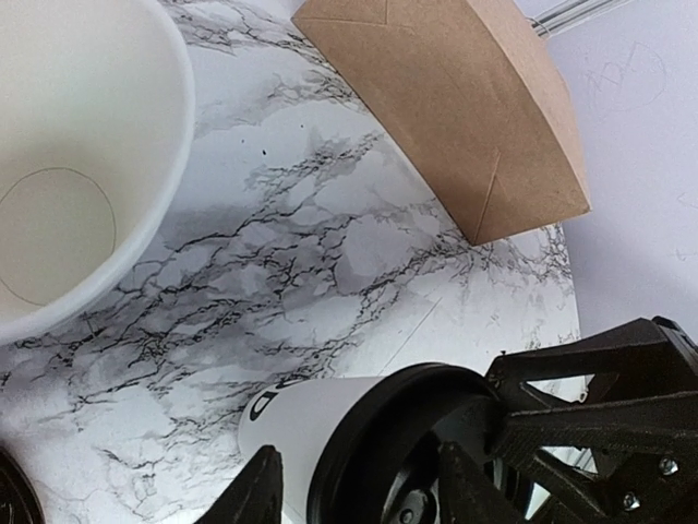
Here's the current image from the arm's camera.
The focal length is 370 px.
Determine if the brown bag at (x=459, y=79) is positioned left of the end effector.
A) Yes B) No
B
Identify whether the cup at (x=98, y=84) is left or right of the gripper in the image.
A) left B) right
A
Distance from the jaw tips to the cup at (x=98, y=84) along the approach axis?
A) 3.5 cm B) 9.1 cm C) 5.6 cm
A
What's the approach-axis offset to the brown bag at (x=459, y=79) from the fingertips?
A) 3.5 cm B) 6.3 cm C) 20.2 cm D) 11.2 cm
C
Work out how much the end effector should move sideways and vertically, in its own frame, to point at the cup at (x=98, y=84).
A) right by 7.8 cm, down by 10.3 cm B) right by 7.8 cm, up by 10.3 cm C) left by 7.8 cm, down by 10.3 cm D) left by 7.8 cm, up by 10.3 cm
D
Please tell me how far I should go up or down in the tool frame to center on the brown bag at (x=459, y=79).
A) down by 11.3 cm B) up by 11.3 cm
B
